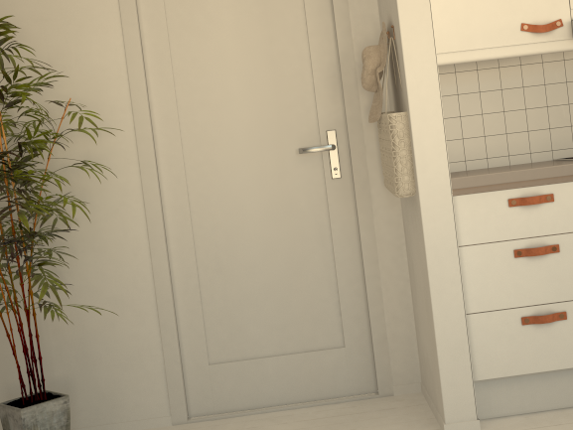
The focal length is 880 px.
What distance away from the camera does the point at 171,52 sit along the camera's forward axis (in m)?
3.78

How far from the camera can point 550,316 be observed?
3214 mm

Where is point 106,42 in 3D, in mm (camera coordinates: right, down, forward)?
(-752, -727, 3746)

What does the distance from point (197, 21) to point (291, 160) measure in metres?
0.72

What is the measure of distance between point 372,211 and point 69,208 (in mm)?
1283

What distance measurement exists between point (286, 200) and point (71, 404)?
1.25 m

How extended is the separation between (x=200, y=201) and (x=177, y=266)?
297 millimetres

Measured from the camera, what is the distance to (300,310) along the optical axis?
3.84 metres

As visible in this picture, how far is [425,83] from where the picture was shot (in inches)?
123

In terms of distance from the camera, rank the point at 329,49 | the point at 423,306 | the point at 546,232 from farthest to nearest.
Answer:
the point at 329,49
the point at 423,306
the point at 546,232

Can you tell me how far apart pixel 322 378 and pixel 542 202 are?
1.28 meters

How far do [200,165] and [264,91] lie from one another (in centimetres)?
42

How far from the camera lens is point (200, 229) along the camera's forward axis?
383 centimetres

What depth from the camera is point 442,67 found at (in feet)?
12.2

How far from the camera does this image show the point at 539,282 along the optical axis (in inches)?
127

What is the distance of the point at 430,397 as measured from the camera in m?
3.57

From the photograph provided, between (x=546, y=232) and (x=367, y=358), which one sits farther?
(x=367, y=358)

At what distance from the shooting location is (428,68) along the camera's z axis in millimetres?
3130

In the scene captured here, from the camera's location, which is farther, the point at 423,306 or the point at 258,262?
the point at 258,262

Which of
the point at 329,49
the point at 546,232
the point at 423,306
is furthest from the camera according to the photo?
the point at 329,49

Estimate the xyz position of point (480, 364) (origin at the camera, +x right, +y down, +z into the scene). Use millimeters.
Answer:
(719, 557, 3248)

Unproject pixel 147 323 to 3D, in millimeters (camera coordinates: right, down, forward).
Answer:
(-587, 458, 3819)
